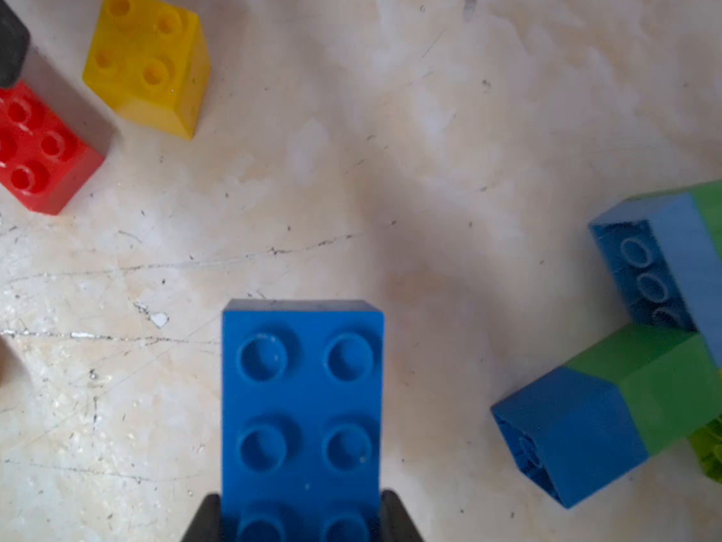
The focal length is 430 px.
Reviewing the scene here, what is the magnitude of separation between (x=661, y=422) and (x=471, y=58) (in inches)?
6.22

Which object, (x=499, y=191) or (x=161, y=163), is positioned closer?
(x=161, y=163)

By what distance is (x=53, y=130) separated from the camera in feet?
0.47

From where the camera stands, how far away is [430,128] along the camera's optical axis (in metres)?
0.20

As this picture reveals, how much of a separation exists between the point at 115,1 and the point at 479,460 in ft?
0.73

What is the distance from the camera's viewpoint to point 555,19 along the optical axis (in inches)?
8.37

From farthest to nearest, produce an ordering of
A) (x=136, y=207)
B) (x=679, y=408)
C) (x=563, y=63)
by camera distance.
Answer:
(x=563, y=63)
(x=679, y=408)
(x=136, y=207)

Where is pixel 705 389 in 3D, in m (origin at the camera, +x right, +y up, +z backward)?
(0.131, -0.044, -0.194)

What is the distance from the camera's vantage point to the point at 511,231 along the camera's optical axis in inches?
8.25

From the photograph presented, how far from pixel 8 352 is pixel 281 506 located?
153 mm

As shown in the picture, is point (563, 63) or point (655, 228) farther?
point (563, 63)

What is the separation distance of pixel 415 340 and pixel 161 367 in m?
0.11

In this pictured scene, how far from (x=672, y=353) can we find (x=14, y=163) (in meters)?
0.26

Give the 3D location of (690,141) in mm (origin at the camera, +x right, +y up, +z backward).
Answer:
(147, 55, -229)

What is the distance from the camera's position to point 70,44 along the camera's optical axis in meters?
0.16

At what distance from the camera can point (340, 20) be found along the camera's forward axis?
190mm

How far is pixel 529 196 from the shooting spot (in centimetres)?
21.1

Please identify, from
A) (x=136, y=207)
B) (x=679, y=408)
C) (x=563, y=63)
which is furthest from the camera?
(x=563, y=63)

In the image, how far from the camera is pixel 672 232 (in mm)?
190

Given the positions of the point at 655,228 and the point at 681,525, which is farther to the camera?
the point at 681,525

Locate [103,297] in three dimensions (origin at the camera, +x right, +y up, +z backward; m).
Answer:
(-0.109, -0.010, -0.167)

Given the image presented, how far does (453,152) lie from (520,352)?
90mm

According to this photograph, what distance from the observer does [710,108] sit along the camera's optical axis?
0.23 m
